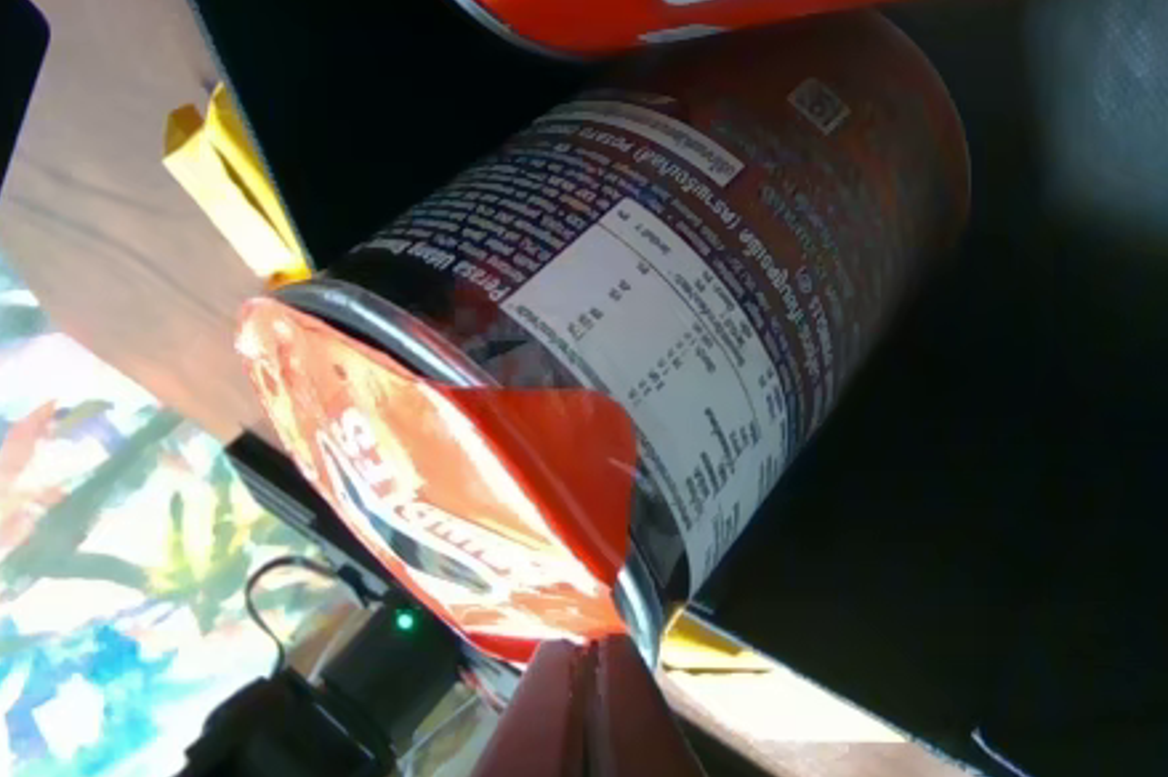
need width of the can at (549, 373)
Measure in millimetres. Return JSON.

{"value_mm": 61}

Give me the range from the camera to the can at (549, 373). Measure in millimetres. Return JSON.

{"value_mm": 98}

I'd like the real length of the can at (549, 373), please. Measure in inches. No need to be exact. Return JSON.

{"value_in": 4}

